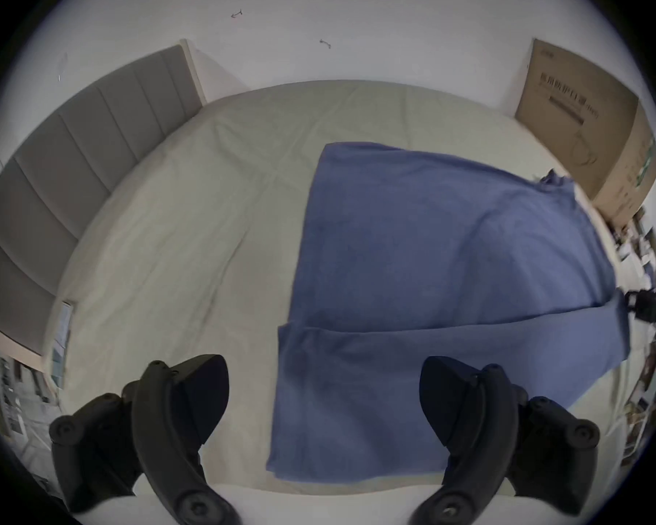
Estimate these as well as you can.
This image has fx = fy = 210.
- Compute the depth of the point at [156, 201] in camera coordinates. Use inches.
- 11 in
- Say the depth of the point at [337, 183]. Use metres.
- 0.24 m
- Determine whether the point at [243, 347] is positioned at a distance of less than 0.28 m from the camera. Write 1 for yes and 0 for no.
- 1
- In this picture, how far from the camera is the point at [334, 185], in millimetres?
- 243 mm
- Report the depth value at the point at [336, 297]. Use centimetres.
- 17 cm
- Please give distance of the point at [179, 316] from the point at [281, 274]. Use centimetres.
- 11 cm
